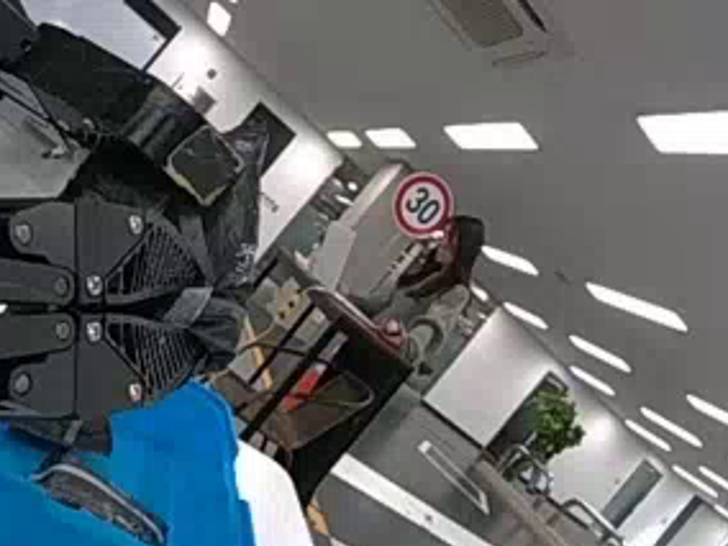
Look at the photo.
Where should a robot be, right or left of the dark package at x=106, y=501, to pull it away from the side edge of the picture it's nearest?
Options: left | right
right
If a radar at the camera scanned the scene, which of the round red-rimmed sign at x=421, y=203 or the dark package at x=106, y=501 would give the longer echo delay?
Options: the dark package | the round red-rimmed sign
the round red-rimmed sign
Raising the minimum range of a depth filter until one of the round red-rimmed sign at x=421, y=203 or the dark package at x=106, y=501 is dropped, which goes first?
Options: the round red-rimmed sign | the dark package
the dark package
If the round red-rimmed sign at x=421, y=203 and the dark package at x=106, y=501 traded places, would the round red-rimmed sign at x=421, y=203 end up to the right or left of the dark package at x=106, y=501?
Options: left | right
left
